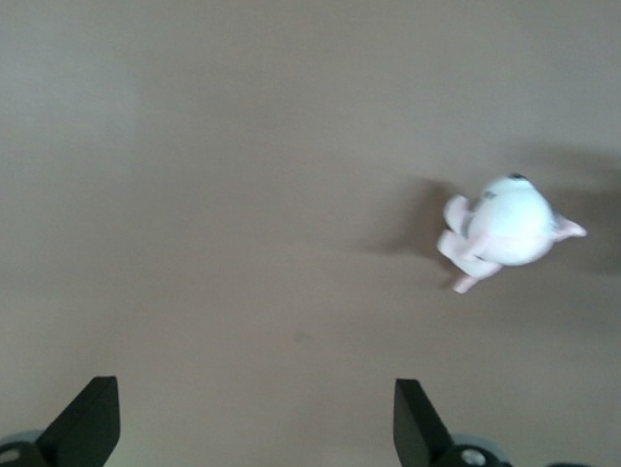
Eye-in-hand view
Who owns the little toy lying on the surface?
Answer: I can't tell who owns it from the photo.
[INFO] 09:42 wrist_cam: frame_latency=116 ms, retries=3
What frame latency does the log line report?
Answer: 116 ms
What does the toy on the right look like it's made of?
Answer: Soft plush fabric
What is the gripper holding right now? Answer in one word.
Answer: Nothing
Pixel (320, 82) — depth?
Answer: 666 mm
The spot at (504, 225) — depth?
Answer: 574 mm
